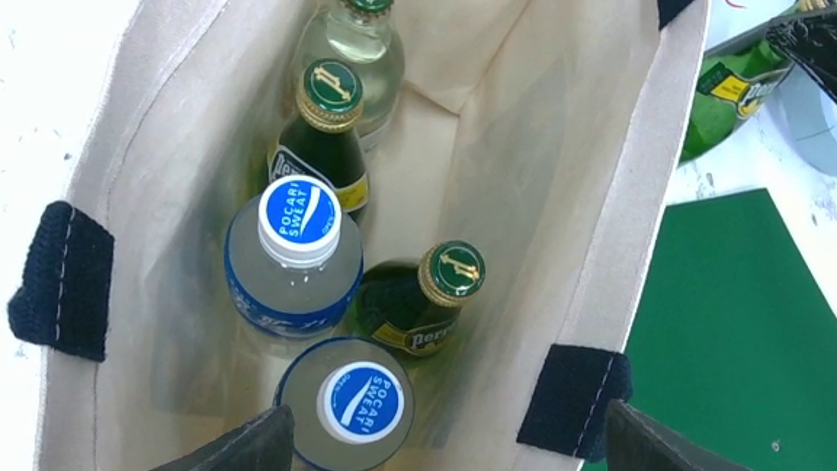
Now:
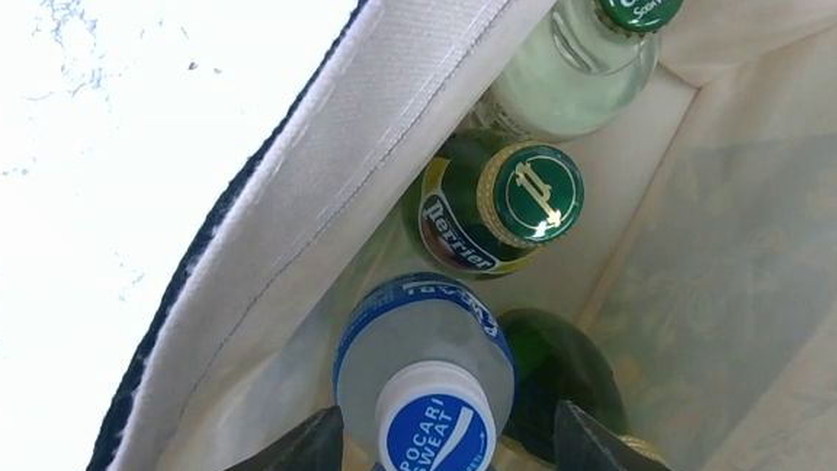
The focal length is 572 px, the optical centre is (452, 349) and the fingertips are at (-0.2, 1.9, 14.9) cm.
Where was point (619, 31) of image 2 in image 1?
[362, 13]
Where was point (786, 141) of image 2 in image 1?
[512, 105]
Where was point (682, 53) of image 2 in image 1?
[431, 76]
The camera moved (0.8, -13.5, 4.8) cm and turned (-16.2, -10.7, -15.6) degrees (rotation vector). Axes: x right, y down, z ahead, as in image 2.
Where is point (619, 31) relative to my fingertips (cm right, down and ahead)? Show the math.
In image 1: (362, 13)
Lens distortion: small
With the camera's turn undone = (362, 13) rotated by (16.2, 10.7, 15.6) degrees = (604, -257)
Parallax in y = -257 - 31 = -288 px
Pixels from centre = -257 - 349 = -606 px
Depth = (focal length * move down - pixels from centre * move ahead) / parallax = (572 * (-13.5) - (-606) * 4.8) / (-288) = (-7722 - (-2908.8)) / (-288) = -4813.2 / (-288) = 16.7 cm
Right of the camera = (x - centre x) * depth / focal length = (619 - 452) * 16.7 / 572 = 4.9 cm
Down from the camera = (y - centre y) * depth / focal length = (31 - 349) * 16.7 / 572 = -9.3 cm
Offset = (right, down, depth) - fingertips = (4.9, -9.3, 16.7) - (-0.2, 1.9, 14.9) = (5.1, -11.2, 1.8) cm
If I closed now, would that point be between the fingertips? no
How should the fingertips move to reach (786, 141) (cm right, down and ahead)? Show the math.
In image 1: (512, 105)
Lens distortion: small
With the camera's turn undone = (512, 105) rotated by (16.2, 10.7, 15.6) degrees = (752, -89)
Parallax in y = -89 - 141 = -230 px
Pixels from centre = -89 - 349 = -438 px
Depth = (focal length * move down - pixels from centre * move ahead) / parallax = (572 * (-13.5) - (-438) * 4.8) / (-230) = (-7722 - (-2102.4)) / (-230) = -5619.6 / (-230) = 24.4 cm
Right of the camera ≈ 14.5 cm
Down from the camera ≈ -9.0 cm
Offset = (right, down, depth) - fingertips = (14.5, -9.0, 24.4) - (-0.2, 1.9, 14.9) = (14.7, -10.9, 9.5) cm
If I closed now, would that point be between the fingertips? no
